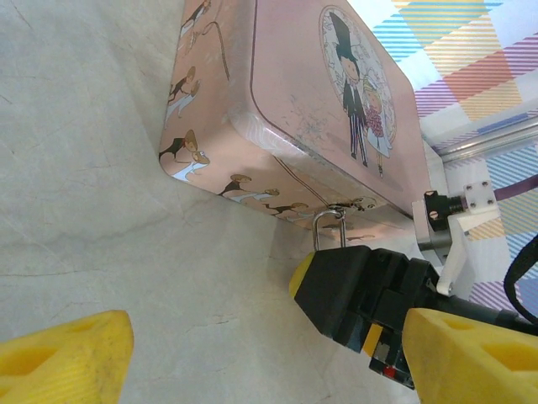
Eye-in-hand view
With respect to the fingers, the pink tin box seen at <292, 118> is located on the right.
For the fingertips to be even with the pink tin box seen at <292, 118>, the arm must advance 10.7 cm.
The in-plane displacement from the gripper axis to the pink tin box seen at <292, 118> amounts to 1.4 cm right and 3.6 cm up.
